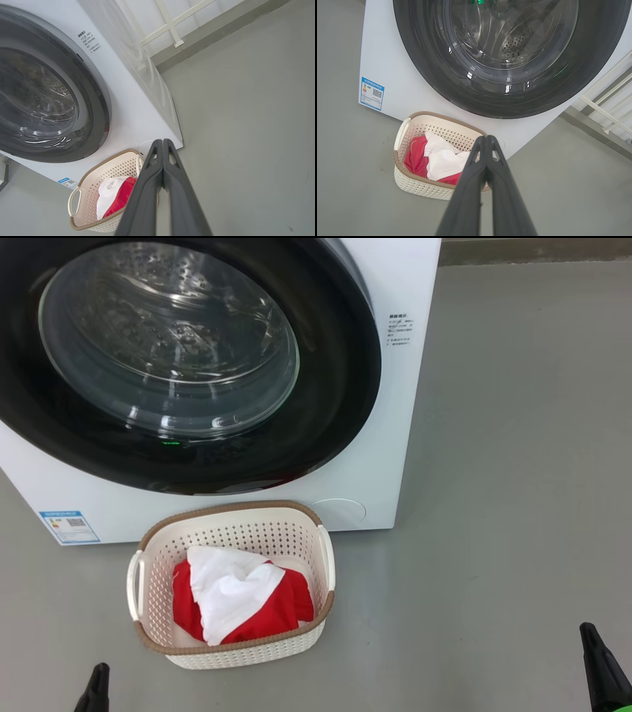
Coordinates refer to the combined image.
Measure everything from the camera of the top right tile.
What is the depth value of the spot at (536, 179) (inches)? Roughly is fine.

33 in

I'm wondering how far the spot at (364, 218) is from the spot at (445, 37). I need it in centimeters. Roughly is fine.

50 cm

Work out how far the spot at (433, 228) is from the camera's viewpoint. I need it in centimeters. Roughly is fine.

44 cm

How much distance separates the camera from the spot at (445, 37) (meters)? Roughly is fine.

0.44 m

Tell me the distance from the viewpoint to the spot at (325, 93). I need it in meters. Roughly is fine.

0.52 m

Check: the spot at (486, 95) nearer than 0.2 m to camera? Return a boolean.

False

